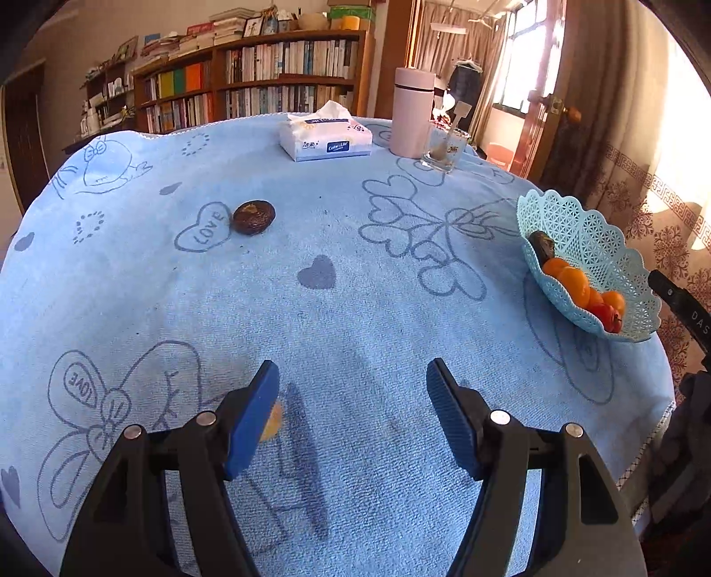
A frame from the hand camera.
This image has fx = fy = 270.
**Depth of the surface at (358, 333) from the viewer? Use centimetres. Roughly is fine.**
~17 centimetres

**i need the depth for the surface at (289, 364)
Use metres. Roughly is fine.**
~0.15 metres

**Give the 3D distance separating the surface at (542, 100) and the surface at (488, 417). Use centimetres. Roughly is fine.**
~91 centimetres

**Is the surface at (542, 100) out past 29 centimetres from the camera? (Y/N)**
Y

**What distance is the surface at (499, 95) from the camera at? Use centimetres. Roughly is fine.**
~291 centimetres

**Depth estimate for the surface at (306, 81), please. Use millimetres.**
~1003 millimetres

